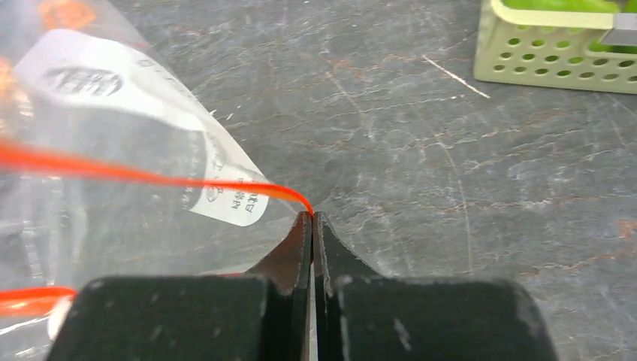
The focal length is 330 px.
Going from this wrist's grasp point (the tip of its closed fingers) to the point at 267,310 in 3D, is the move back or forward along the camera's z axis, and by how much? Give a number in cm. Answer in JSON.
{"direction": "back", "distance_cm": 11.4}

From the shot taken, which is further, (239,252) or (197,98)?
(197,98)

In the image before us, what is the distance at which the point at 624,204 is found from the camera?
0.228 metres

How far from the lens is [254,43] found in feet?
1.104

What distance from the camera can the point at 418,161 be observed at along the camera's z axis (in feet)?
0.874

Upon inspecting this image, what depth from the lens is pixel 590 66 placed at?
8.93 inches

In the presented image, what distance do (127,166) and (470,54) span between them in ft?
1.110

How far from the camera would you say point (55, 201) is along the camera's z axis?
0.325m

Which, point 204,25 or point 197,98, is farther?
point 204,25

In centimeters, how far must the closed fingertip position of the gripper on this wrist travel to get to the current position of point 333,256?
5.8

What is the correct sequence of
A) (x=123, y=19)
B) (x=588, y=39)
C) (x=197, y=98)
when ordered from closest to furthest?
(x=588, y=39) → (x=197, y=98) → (x=123, y=19)

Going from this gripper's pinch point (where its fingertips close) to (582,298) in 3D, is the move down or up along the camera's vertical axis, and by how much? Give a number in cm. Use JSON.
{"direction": "down", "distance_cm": 6.2}

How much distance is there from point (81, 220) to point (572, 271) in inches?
16.45

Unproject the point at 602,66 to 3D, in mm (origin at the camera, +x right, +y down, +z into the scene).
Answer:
(199, -80, 225)

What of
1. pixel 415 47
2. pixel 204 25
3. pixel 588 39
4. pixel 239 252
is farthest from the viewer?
pixel 204 25

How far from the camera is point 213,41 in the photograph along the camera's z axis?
1.147ft

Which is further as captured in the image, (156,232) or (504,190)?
(156,232)

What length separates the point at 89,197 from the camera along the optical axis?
1.049 feet

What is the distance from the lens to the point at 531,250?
23.1 cm

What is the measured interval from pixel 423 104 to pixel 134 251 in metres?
0.291

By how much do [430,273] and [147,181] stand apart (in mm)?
266

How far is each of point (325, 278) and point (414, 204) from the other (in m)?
0.196

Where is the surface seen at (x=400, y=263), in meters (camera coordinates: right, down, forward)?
(0.064, 0.062, 0.246)

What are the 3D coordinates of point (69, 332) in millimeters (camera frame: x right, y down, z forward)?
(-24, 15, 31)

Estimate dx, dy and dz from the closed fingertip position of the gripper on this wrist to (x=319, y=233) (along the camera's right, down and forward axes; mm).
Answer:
(3, 1, -37)

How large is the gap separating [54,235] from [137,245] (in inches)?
3.71

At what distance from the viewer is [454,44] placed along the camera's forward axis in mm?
290
